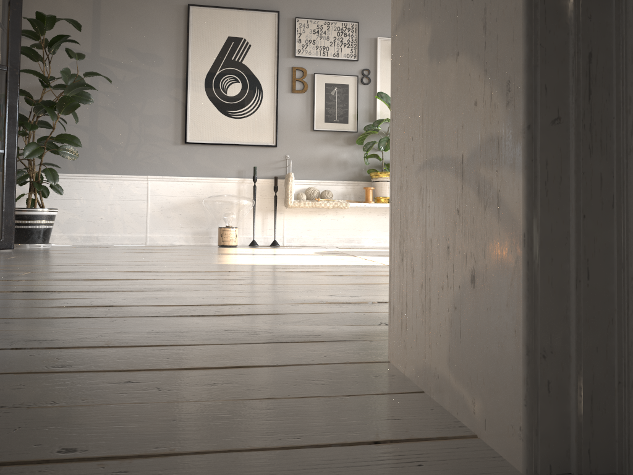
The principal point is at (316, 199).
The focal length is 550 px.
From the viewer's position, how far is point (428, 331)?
74 cm

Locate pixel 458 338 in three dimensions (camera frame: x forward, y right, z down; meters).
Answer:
(0.65, 0.17, 0.16)

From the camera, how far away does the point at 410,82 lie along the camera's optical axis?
832 millimetres

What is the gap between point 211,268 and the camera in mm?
2549

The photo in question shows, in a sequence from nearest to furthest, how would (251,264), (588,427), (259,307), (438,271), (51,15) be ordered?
(588,427) → (438,271) → (259,307) → (251,264) → (51,15)

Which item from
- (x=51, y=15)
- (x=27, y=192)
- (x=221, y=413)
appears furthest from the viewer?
(x=27, y=192)

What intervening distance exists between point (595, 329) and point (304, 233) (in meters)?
4.46

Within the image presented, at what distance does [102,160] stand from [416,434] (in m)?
4.56

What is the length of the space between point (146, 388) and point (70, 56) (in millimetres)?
4189

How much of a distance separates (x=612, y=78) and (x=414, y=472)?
0.42m

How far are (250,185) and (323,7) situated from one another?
5.84ft

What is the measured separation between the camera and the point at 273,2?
196 inches

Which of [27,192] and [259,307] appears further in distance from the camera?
[27,192]

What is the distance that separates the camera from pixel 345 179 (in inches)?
198

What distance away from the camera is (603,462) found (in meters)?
0.51

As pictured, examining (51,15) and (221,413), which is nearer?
(221,413)

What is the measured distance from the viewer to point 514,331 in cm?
52

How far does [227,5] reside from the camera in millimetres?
4905

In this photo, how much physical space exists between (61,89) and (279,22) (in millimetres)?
1955

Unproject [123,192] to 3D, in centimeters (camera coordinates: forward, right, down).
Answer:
(470, -166, -7)

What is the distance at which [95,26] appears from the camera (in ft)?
15.4

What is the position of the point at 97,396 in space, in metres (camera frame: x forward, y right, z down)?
(0.71, -0.28, 0.25)
